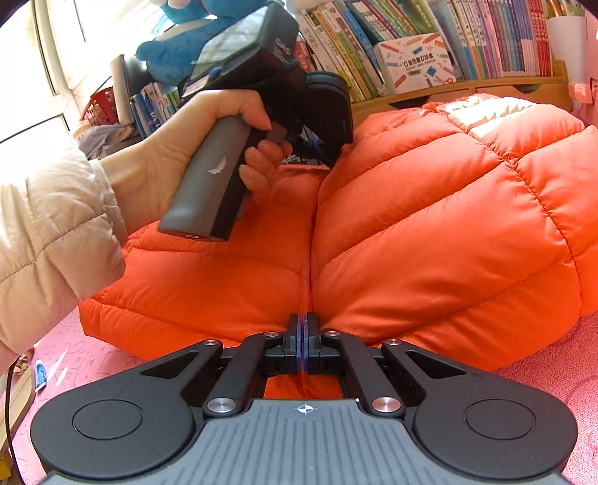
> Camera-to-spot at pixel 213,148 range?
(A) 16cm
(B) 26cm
A
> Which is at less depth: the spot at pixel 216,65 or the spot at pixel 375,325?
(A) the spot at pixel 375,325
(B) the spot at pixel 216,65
A
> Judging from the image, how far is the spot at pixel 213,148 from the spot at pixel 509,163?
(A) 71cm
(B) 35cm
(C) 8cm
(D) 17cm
D
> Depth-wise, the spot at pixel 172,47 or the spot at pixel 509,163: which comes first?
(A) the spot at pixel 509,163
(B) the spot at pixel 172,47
A
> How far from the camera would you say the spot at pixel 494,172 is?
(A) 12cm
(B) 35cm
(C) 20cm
A
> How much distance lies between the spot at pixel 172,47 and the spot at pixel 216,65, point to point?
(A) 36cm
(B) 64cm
A
